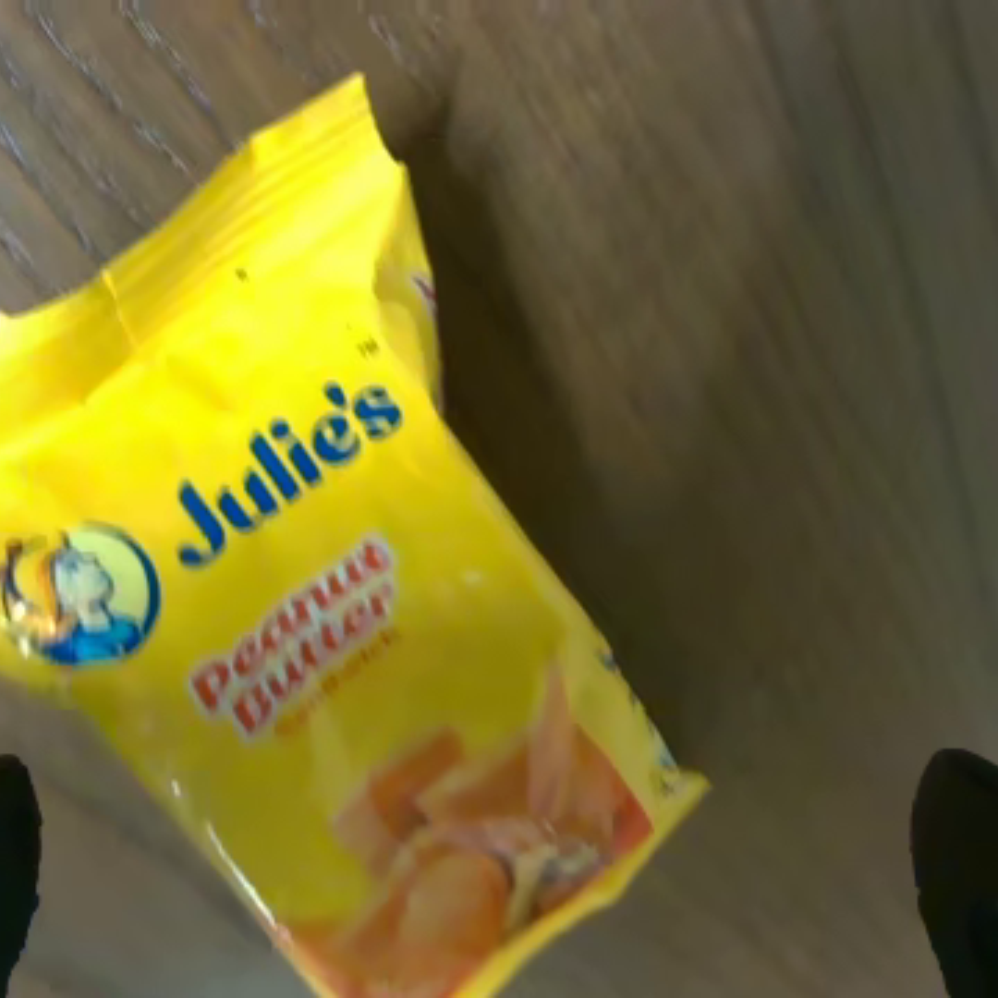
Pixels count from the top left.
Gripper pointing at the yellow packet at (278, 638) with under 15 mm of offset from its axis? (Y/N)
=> N.
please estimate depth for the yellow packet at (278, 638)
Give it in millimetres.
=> The yellow packet at (278, 638) appears at a camera distance of 88 mm.
